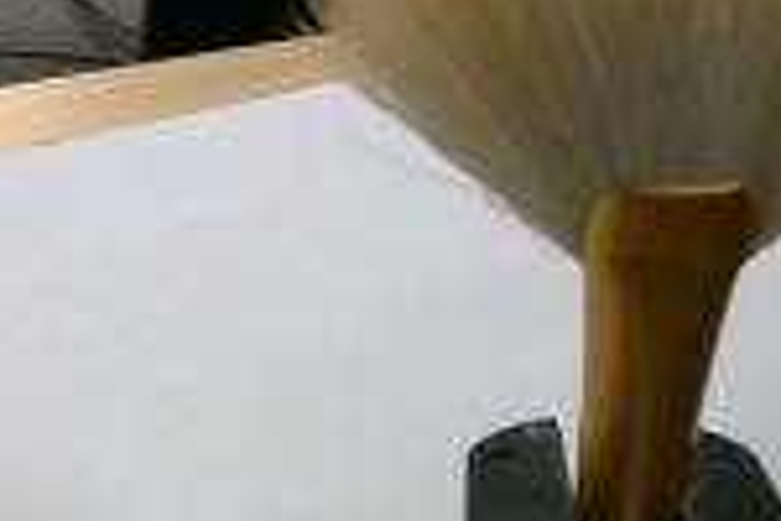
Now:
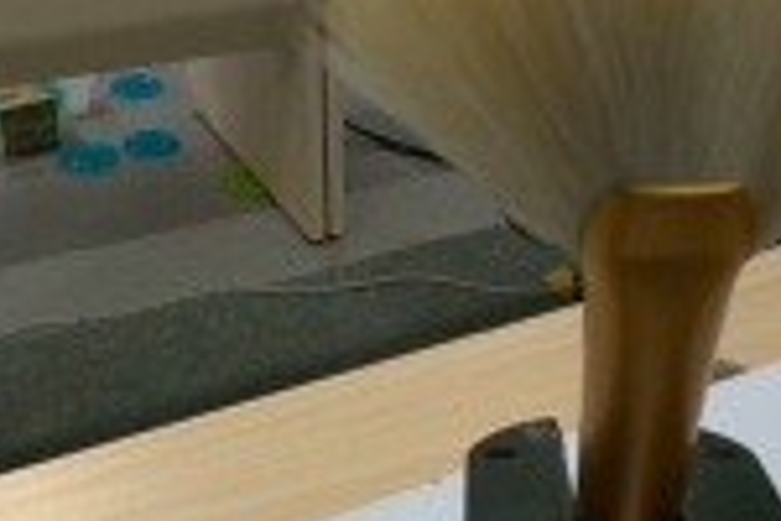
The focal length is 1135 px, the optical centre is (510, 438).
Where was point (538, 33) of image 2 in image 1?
moved
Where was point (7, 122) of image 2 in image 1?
out of view
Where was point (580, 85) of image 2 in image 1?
moved
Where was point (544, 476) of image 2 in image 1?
on the gripper
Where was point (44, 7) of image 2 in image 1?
out of view
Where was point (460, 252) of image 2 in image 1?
out of view
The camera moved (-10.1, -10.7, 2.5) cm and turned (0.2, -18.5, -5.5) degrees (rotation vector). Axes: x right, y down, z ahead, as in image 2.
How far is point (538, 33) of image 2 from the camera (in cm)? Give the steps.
Match in image 1: it moved, so can't triangulate
Depth ≈ 7.5 cm
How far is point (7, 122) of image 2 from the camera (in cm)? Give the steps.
Match in image 1: out of view, so can't triangulate
Depth ≈ 192.1 cm
